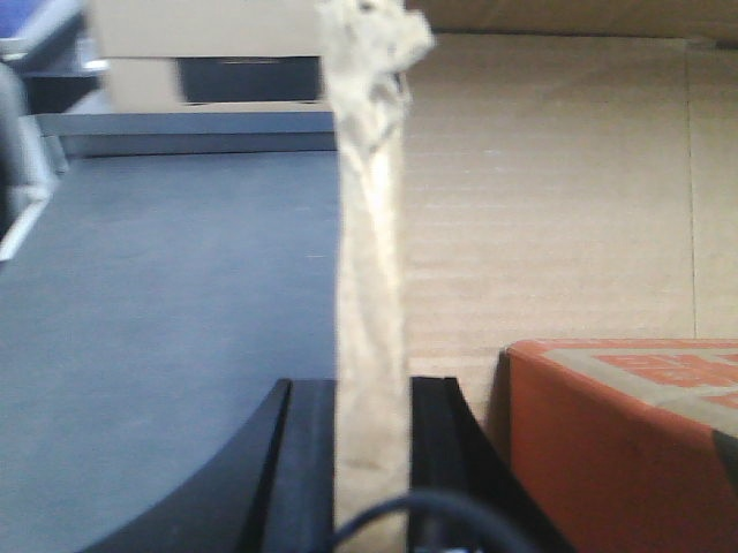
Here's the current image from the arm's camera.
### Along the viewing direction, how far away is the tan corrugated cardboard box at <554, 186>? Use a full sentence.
In this image, the depth of the tan corrugated cardboard box at <554, 186> is roughly 27.0 cm.

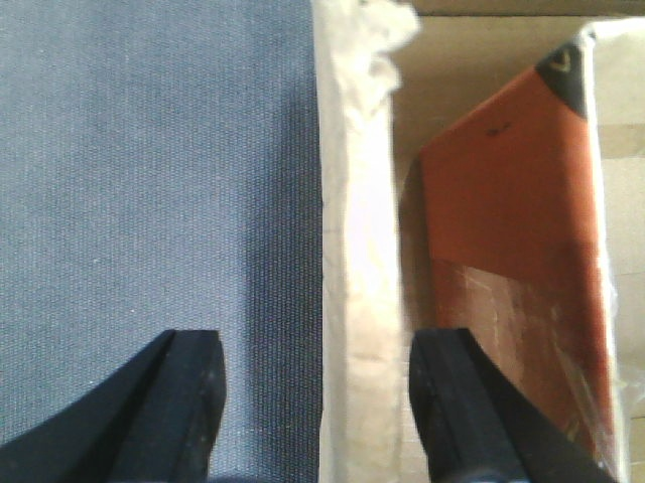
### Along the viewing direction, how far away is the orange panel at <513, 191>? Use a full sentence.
In this image, the depth of the orange panel at <513, 191> is roughly 13.9 cm.

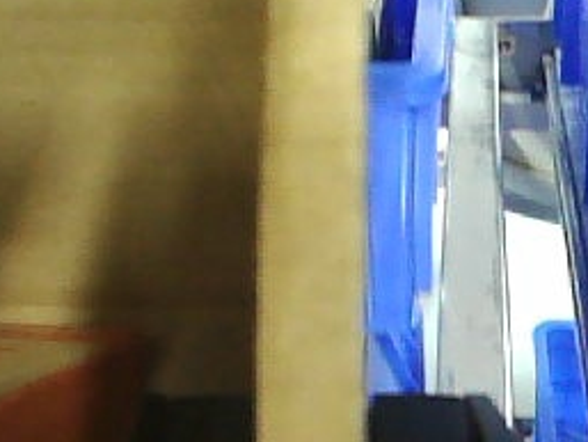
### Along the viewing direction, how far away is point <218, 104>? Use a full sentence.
In this image, the depth of point <218, 104> is roughly 26.2 cm.

